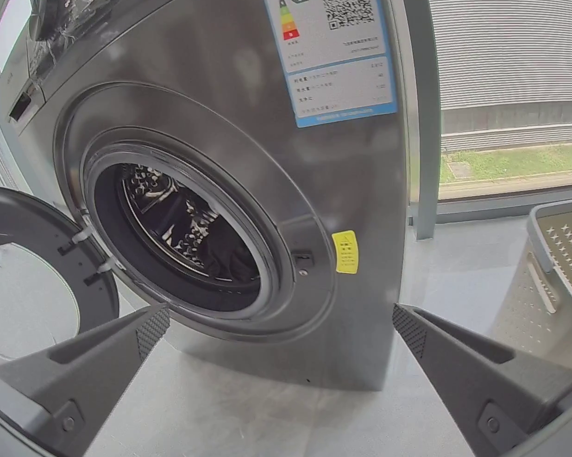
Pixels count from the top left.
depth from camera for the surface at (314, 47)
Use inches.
4.6in.

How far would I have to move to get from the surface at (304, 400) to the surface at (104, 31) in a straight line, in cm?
The distance is about 71.9cm.

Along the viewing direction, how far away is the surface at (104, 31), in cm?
The surface at (104, 31) sits about 12.3cm away.

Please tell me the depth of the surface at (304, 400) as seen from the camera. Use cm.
Its depth is about 51.9cm.

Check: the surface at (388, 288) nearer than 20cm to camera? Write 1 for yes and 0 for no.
0

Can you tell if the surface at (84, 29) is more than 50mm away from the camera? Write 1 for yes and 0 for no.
1

